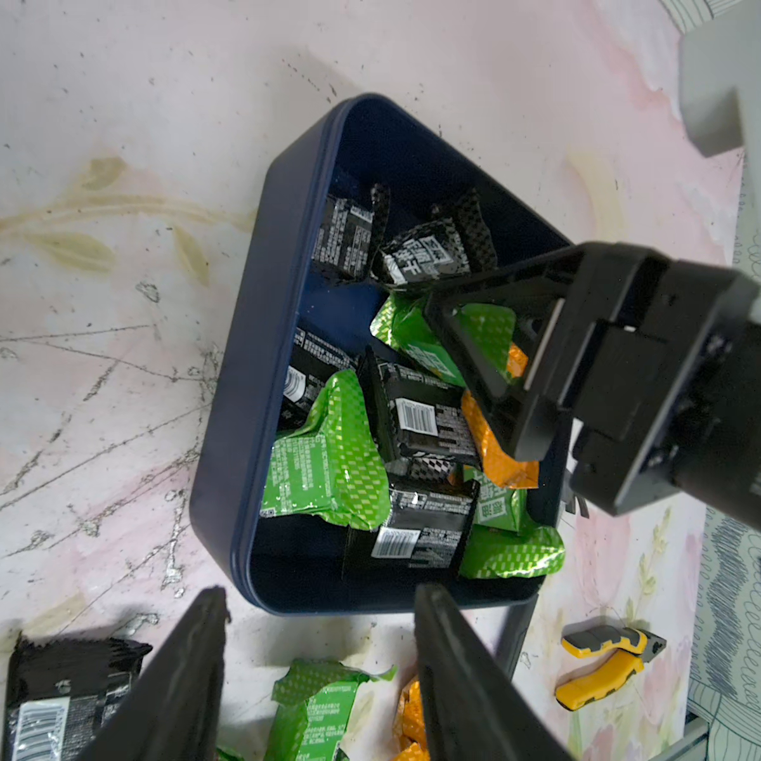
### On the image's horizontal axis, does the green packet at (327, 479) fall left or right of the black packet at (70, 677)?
Right.

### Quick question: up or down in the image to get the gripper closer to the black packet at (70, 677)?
Down.

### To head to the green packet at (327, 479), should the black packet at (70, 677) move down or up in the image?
Up.

